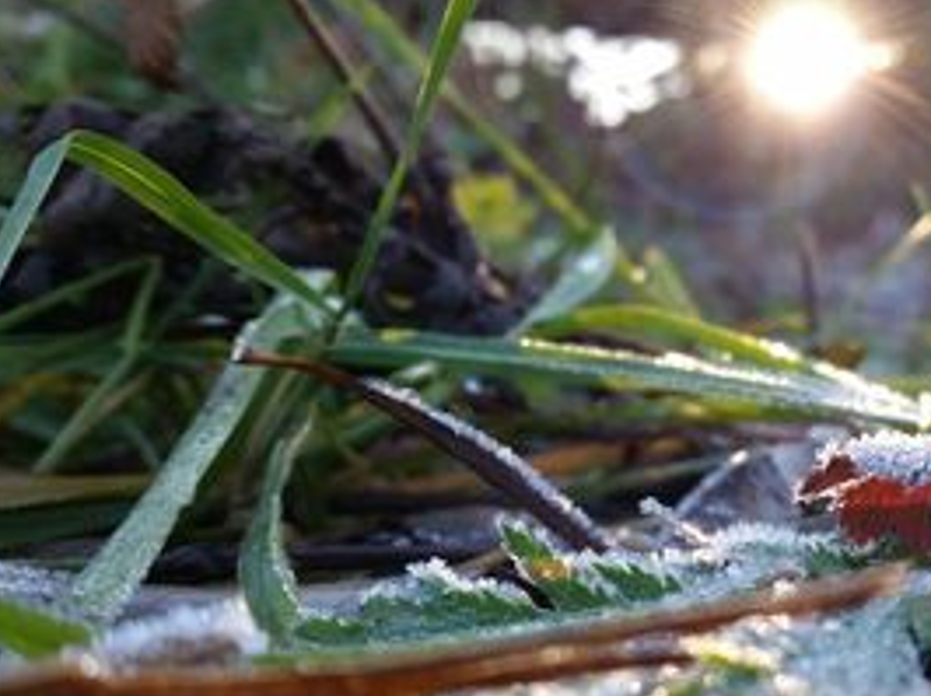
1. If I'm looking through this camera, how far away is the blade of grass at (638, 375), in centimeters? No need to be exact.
About 37 centimeters.
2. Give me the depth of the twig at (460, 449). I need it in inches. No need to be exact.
I'd say 13 inches.
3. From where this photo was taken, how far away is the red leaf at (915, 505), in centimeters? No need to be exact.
I'd estimate 29 centimeters.
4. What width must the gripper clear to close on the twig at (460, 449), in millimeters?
About 4 millimeters across.
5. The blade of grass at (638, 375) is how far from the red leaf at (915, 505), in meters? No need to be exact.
0.09 meters
